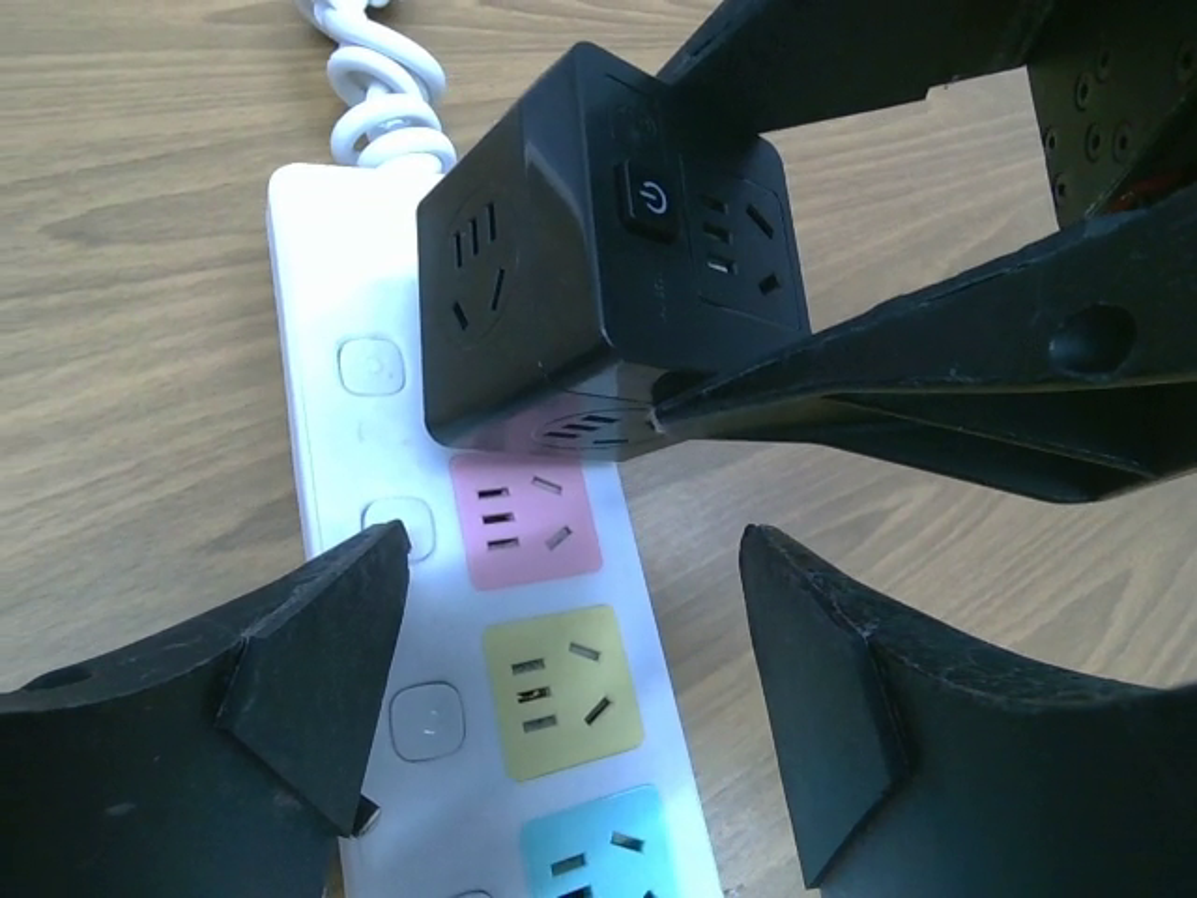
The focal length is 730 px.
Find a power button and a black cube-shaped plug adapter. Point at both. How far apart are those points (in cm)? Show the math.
Power button: pixel (646, 191), depth ≈ 11.9 cm
Black cube-shaped plug adapter: pixel (608, 251), depth ≈ 11.2 cm
Difference in the image plane ≈ 1.3 cm
Depth difference = 11.9 - 11.2 = 0.7 cm
Distance = √(difference in the image plane² + depth difference²) = √(1.3² + 0.7²) = 1.5 cm
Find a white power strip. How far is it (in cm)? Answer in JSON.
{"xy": [530, 771], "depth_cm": 15.3}
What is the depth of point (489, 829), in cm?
14.6
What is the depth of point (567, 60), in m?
0.119
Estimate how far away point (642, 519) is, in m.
0.224
